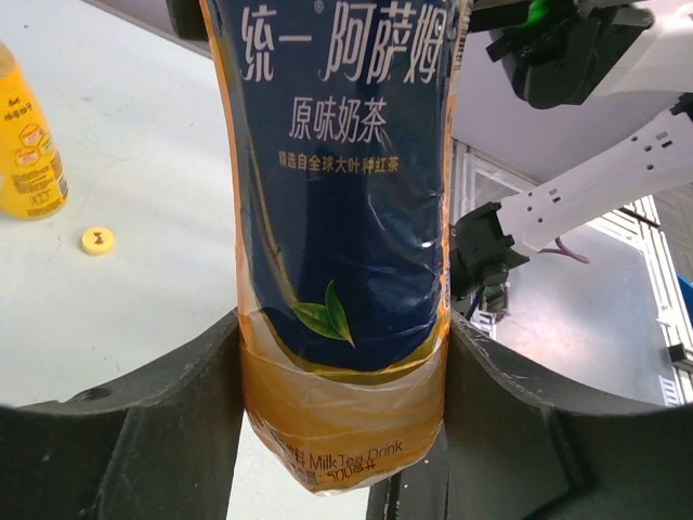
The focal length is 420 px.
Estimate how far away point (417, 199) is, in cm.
9.1
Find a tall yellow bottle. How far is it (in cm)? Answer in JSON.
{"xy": [33, 181], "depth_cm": 40.1}
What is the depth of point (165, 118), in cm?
57.0
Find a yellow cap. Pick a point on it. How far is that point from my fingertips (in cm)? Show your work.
Where the fingertips would meet: at (345, 313), depth ~ 14.9 cm
Yellow cap: at (97, 238), depth ~ 45.4 cm
Forward = object depth - fingertip depth = 45.4 - 14.9 = 30.5 cm
Right of the fingertips ~ -27.1 cm
Down from the fingertips ~ -4.4 cm
Distance = sqrt(forward**2 + right**2 + down**2) = sqrt(30.5**2 + (-27.1)**2 + (-4.4)**2) = 41.0 cm
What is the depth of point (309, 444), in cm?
10.8
